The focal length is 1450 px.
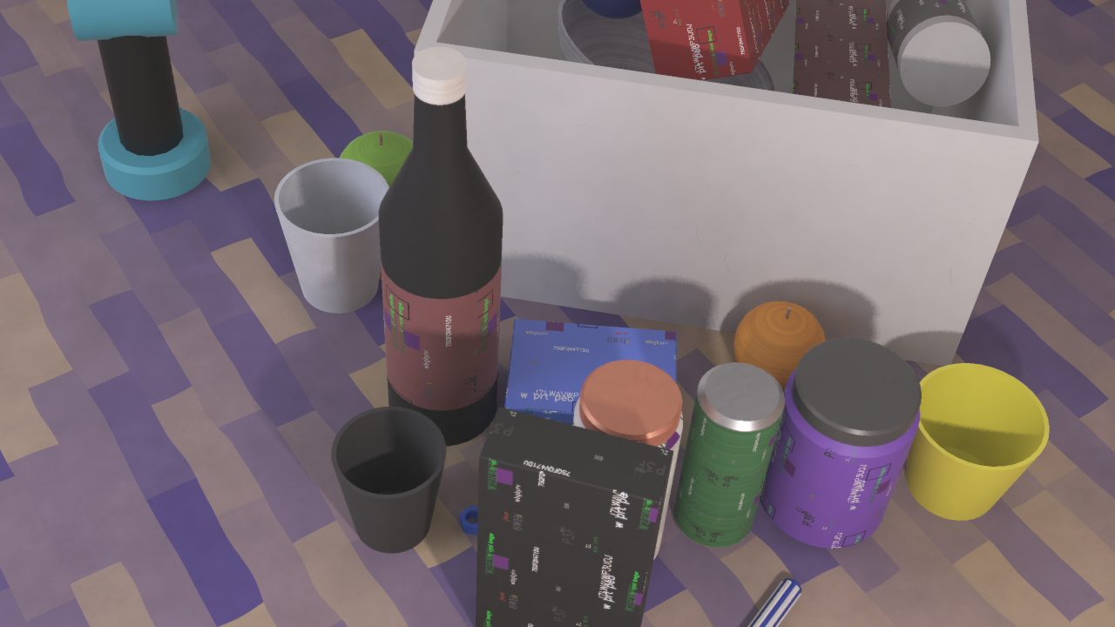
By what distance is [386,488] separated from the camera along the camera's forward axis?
963 mm

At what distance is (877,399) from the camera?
2.894 feet

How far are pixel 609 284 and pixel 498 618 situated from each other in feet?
0.934

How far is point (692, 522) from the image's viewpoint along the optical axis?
938 millimetres

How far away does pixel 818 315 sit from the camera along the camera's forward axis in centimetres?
105.3

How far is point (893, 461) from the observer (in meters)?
0.891

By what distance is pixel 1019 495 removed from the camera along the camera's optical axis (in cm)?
99.4

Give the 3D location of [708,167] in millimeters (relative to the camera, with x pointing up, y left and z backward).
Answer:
(97, -101, -967)

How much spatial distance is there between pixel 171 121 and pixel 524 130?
31.3 cm

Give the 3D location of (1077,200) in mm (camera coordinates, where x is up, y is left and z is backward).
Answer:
(93, -431, -1200)

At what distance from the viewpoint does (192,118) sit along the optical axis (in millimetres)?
1158

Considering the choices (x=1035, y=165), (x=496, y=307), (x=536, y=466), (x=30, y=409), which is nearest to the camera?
(x=536, y=466)

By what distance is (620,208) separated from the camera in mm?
1007

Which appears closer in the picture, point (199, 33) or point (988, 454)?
point (988, 454)

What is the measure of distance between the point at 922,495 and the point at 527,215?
0.333m

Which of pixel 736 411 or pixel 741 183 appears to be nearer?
pixel 736 411

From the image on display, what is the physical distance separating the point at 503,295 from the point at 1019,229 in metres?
0.426
